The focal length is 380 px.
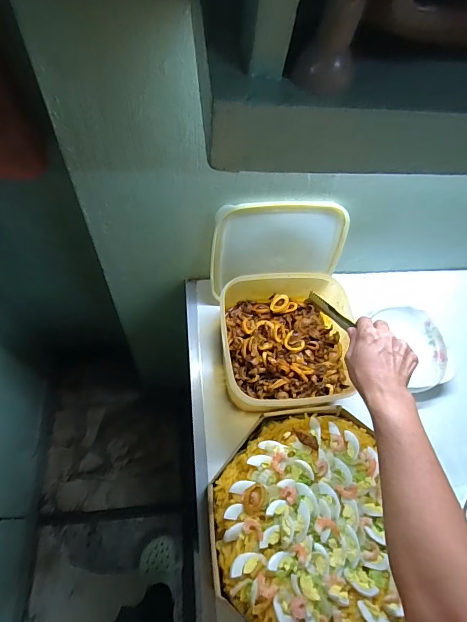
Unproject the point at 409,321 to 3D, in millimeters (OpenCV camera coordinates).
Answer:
(333, 19, 722)

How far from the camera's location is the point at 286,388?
0.607 m

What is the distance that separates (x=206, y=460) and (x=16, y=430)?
78.7cm

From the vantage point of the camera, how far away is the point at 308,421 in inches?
22.94

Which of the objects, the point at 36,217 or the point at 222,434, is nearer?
the point at 222,434

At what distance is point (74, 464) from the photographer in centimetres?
120.0

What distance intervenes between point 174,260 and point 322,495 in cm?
42.5

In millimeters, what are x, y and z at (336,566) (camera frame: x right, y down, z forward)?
(132, 328, 491)

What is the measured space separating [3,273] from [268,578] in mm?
937

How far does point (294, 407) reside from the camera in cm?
59.6

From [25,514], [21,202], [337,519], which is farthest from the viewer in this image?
[25,514]

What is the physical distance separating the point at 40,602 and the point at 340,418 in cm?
104.2

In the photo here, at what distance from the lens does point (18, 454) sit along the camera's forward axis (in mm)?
1088

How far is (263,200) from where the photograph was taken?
55.0 centimetres

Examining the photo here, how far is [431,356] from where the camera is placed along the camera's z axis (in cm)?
68.9

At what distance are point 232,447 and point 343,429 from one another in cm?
17.5

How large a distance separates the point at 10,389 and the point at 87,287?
0.370m

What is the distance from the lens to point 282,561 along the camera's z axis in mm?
485

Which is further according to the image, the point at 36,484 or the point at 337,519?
the point at 36,484

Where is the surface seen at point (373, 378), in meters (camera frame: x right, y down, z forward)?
(0.164, 0.079, 0.446)

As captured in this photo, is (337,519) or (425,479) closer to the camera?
(425,479)

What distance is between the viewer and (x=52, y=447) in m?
1.192

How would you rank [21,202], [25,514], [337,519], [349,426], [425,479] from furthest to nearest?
[25,514] > [21,202] > [349,426] > [337,519] > [425,479]
